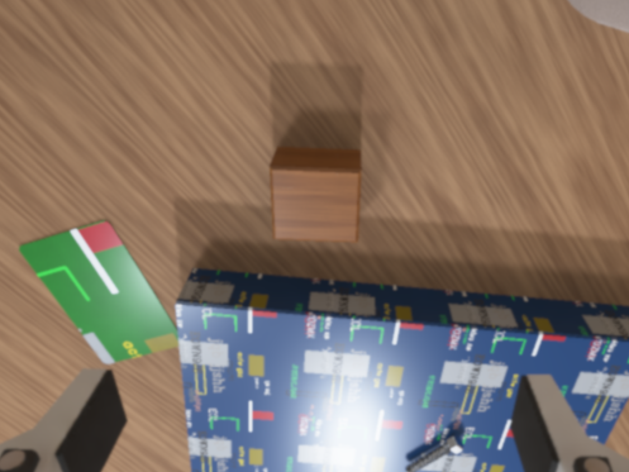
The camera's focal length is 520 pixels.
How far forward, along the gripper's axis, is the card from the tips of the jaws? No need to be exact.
14 centimeters

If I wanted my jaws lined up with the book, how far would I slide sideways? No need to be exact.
2 centimeters right

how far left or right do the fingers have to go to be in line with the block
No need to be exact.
1 centimeter left

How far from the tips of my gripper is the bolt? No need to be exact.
19 centimeters

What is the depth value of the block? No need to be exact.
23 centimeters

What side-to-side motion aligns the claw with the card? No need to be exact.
13 centimeters left

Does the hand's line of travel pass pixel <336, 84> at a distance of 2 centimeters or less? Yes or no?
no

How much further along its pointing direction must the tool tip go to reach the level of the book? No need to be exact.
11 centimeters

